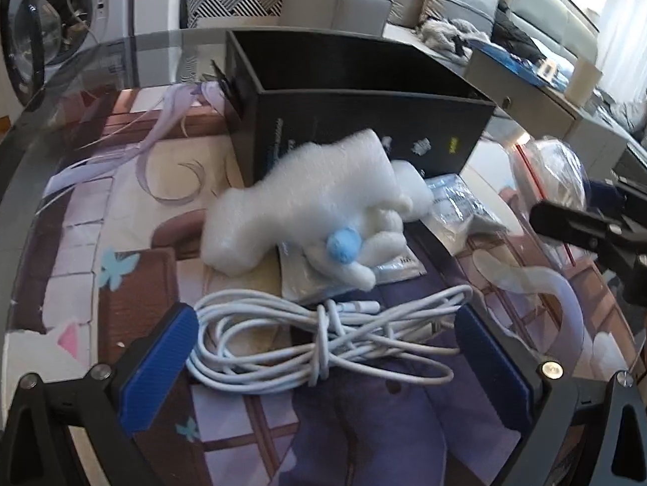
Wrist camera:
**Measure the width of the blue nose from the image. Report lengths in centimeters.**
About 1.3 centimeters

